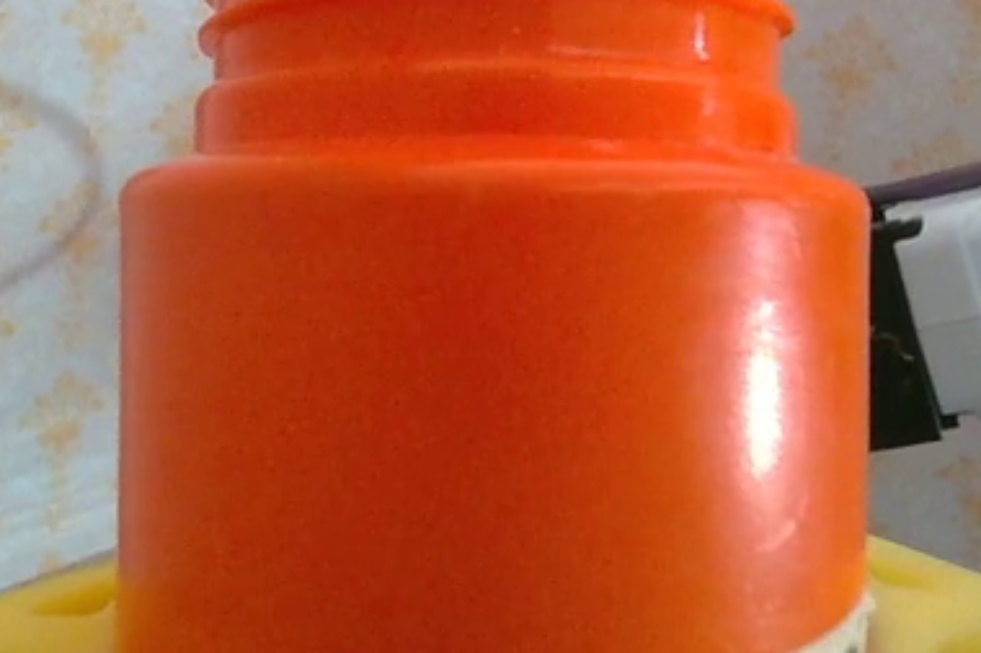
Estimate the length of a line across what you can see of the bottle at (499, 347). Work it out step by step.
Real size ≈ 4.5 cm
Edges: (121, 343), (867, 351)
Apparent size = √((867 - 121)² + (351 - 343)²) = 746 px
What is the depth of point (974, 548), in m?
0.632
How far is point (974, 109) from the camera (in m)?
0.625
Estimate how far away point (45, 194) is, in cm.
60.0
